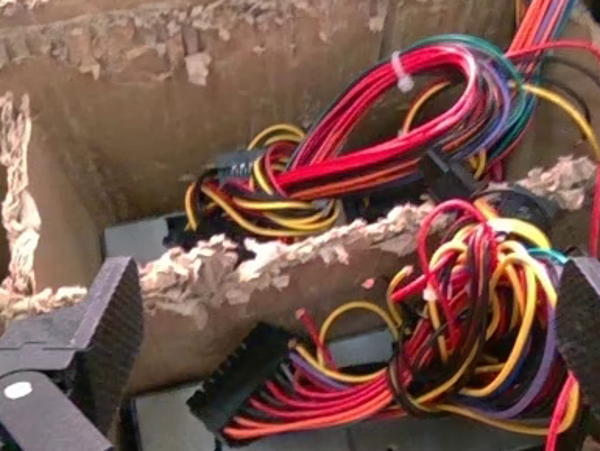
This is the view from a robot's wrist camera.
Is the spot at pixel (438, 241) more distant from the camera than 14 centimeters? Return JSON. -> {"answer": true}
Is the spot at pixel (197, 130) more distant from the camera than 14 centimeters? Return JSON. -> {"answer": true}
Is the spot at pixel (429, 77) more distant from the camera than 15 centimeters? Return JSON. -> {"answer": true}
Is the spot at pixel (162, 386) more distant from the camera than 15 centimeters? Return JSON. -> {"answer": true}
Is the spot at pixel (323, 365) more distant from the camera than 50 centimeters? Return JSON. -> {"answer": false}
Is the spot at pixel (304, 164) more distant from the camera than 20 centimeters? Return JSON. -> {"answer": true}
